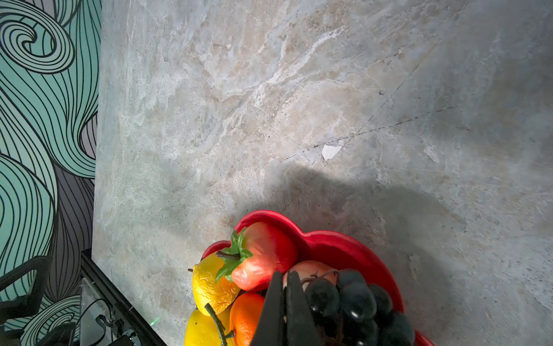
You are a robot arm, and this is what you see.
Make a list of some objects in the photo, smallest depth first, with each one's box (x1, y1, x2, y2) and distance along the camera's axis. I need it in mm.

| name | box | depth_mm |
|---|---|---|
| red plastic tray | [202, 210, 434, 346] | 153 |
| orange fruit | [229, 293, 264, 346] | 157 |
| yellow fruit | [192, 253, 240, 316] | 182 |

